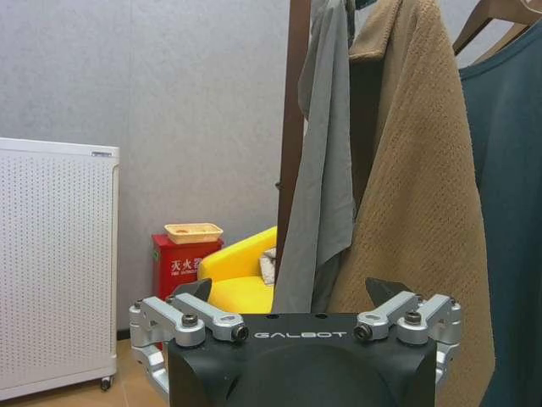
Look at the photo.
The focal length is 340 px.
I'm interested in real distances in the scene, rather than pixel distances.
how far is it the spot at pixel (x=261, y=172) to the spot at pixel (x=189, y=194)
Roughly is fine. 0.5 meters.
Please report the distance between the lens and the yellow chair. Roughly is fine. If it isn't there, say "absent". 1.7 meters.
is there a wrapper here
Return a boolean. False
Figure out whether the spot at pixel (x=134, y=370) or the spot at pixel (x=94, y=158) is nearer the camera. The spot at pixel (x=94, y=158).
